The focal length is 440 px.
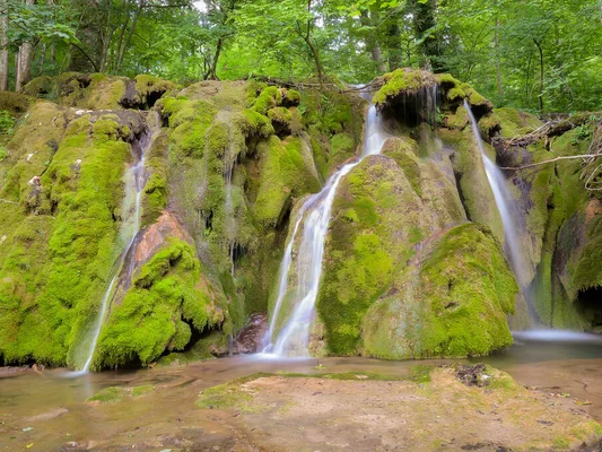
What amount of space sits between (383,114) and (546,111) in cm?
873

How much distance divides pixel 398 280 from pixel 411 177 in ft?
7.82

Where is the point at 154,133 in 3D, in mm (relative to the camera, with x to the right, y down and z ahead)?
(-3461, -2168, 10231)

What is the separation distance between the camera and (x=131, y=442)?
10.9ft

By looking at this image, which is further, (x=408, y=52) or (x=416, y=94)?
(x=408, y=52)

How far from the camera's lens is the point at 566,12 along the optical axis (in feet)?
42.7

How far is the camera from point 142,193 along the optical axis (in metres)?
8.28

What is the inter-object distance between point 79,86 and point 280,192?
763 centimetres

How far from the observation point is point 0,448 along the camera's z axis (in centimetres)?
330

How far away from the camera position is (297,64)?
15.2 meters

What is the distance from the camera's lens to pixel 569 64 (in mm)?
12266

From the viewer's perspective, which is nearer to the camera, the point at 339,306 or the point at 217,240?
the point at 339,306

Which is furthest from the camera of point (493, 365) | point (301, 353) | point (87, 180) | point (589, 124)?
point (589, 124)

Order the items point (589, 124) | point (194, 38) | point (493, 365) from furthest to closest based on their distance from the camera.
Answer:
point (194, 38), point (589, 124), point (493, 365)

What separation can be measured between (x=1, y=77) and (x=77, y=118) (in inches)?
164

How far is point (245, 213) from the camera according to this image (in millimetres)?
9104

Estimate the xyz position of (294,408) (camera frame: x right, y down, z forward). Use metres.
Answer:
(-0.06, 1.67, 3.99)

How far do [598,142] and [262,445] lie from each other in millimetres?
9446

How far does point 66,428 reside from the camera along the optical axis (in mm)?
3711

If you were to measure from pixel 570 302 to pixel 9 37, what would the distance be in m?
13.3

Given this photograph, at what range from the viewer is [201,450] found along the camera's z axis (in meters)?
3.13

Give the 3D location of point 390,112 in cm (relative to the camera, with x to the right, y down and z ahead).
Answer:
(220, -280, 1084)

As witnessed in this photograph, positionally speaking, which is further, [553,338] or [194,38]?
[194,38]
